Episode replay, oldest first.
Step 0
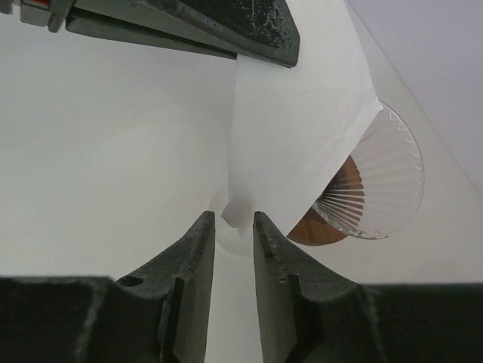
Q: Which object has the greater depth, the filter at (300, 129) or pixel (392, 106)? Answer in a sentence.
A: Comparing pixel (392, 106) and the filter at (300, 129), the more distant object is pixel (392, 106).
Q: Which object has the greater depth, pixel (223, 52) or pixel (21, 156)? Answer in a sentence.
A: Between pixel (223, 52) and pixel (21, 156), the object deeper in the scene is pixel (21, 156).
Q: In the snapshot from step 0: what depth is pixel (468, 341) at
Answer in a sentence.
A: Pixel (468, 341) has a depth from the camera of 3.0 centimetres.
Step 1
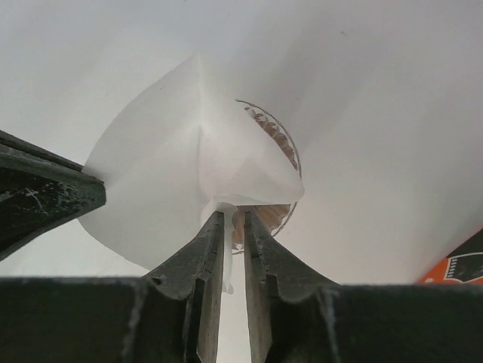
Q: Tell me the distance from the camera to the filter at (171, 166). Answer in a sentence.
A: From where the picture was taken, the filter at (171, 166) is about 14.6 centimetres away.
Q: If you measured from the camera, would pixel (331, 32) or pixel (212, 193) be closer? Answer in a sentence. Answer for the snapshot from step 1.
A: Between pixel (331, 32) and pixel (212, 193), the one closer to the camera is pixel (212, 193).
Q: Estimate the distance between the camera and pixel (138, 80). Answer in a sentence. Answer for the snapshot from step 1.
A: Along the camera's viewing axis, pixel (138, 80) is 42.8 centimetres out.
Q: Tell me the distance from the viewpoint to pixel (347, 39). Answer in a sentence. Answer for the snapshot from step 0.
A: The distance between the lens and pixel (347, 39) is 13.9 centimetres.
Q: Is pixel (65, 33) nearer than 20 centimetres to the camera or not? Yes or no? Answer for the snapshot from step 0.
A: no
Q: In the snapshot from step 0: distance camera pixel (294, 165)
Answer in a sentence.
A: The depth of pixel (294, 165) is 15.9 centimetres.
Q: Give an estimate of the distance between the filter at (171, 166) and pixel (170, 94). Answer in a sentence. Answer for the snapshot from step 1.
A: The direct distance between the filter at (171, 166) and pixel (170, 94) works out to 3.2 centimetres.
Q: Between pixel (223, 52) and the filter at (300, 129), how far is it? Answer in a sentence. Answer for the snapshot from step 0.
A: The distance from the filter at (300, 129) to pixel (223, 52) is 4.8 centimetres.
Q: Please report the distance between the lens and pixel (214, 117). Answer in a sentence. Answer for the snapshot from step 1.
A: Relative to the camera, pixel (214, 117) sits at a depth of 14.4 centimetres.
